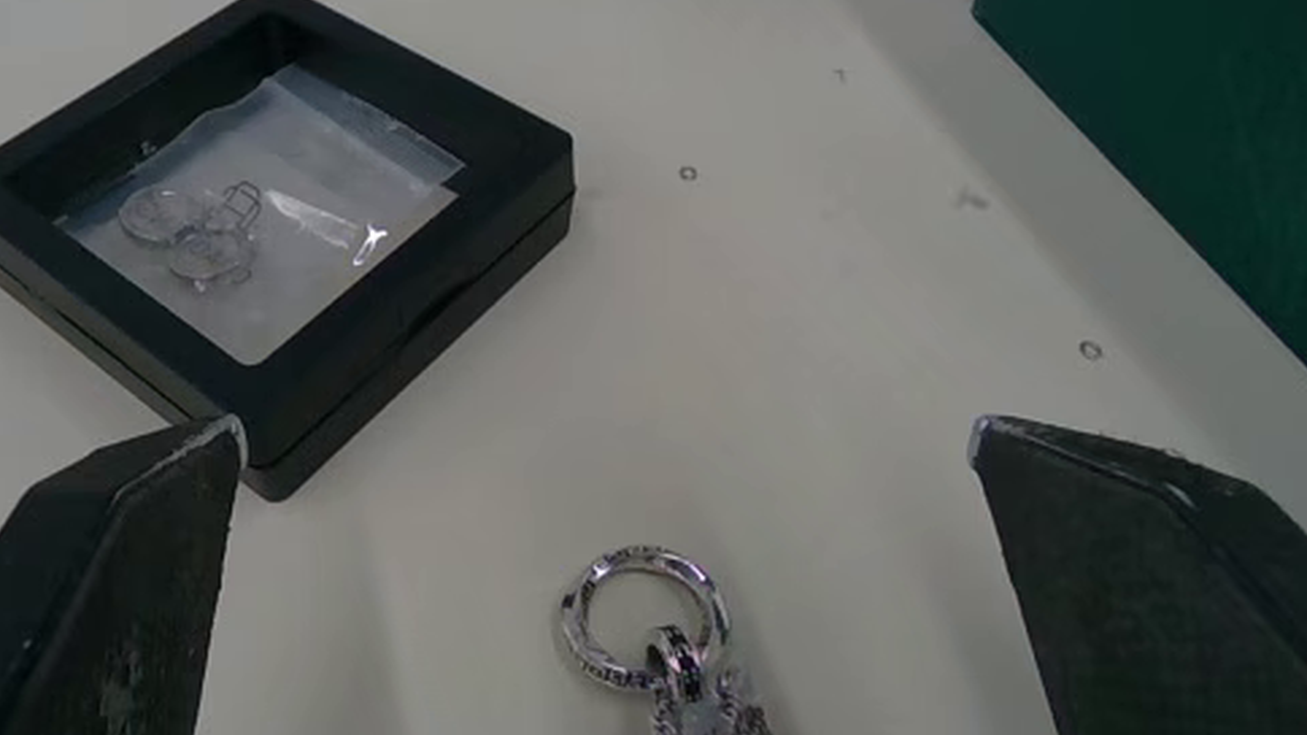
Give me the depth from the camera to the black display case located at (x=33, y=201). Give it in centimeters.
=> Approximately 16.6 centimeters.
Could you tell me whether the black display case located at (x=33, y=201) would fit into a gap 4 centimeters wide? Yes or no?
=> No
